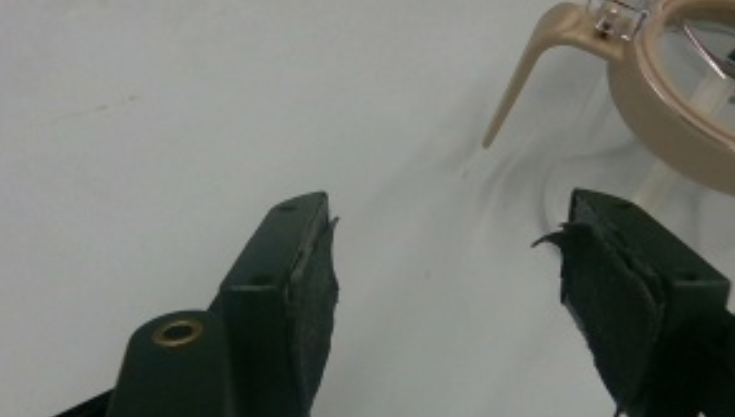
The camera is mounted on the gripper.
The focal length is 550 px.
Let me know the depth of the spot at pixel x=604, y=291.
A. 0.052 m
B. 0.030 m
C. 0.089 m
C.
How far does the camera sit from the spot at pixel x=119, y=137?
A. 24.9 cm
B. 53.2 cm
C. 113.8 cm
A.
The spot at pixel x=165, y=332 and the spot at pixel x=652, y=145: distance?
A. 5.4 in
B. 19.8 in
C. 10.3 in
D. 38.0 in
A.
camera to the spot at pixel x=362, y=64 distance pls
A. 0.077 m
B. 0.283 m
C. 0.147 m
B.
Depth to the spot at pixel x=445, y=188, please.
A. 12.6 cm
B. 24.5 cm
B.
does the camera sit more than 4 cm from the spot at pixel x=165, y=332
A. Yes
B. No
A.
